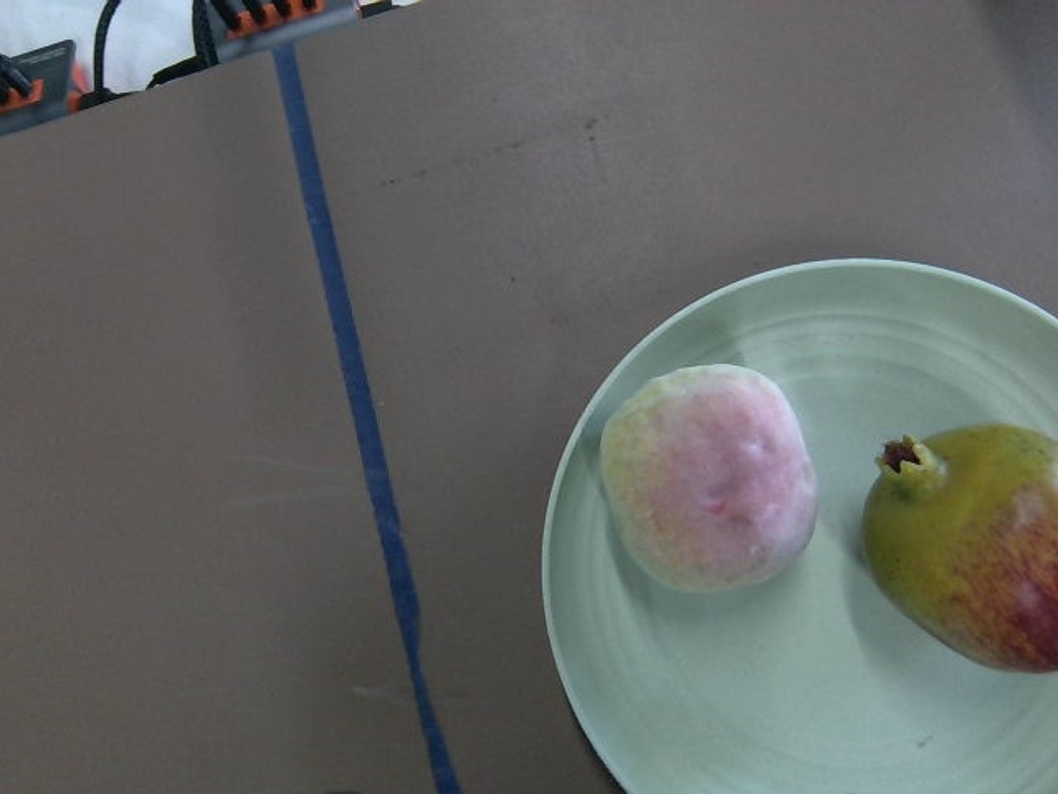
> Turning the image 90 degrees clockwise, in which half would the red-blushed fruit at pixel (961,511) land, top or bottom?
Bottom.
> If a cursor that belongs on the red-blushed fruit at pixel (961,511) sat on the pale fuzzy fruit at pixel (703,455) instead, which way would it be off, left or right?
Left.
